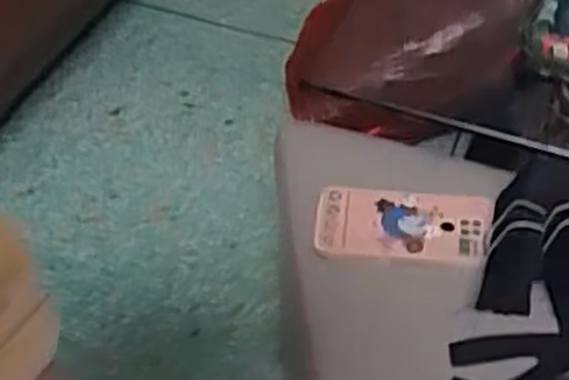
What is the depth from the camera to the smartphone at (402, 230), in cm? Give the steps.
Edges: (314, 220), (489, 232)
True size parallel to the image plane ≈ 15.3 cm
Size in pixels = √((489 − 314)² + (232 − 220)²) = 175 px
Focal length ≈ 850 px
Depth = focal length × true size ÷ size in pixels = 850 × 15.3 ÷ 175 = 74.3 cm
